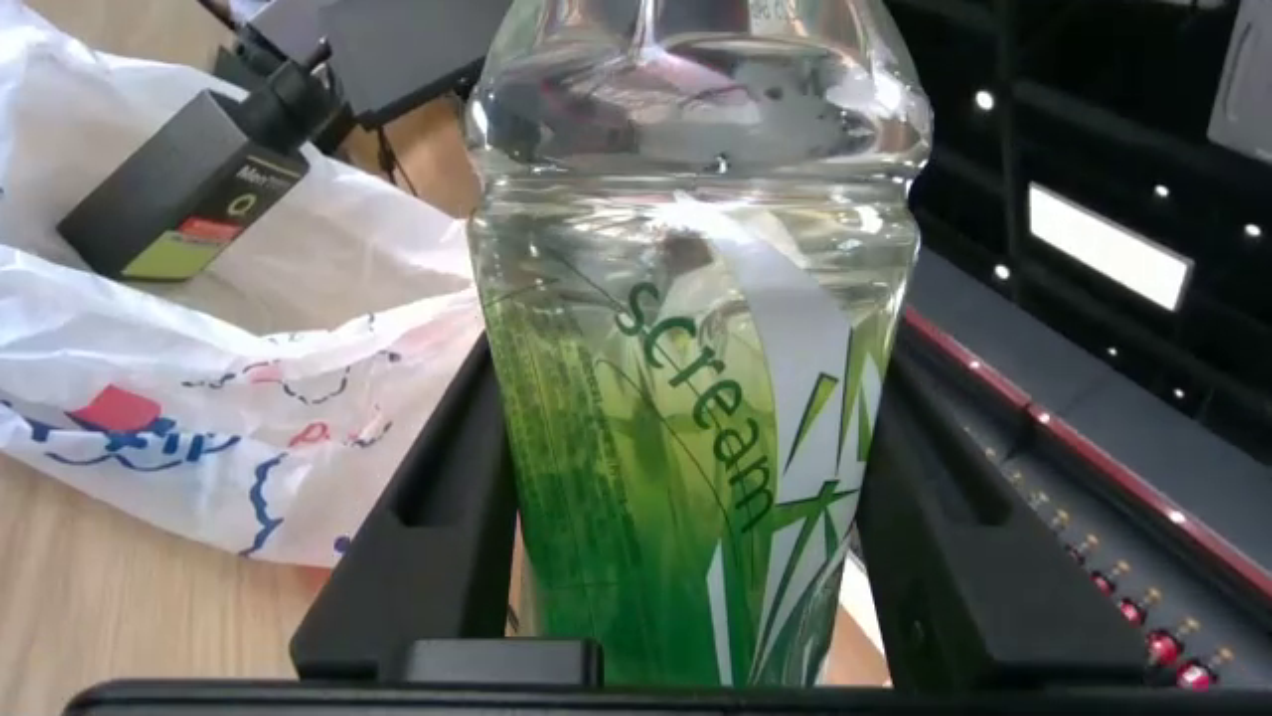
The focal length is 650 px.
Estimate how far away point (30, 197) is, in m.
0.28
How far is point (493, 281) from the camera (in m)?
0.08
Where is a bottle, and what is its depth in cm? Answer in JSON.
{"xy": [696, 398], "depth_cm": 7.8}
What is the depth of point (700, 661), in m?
0.09
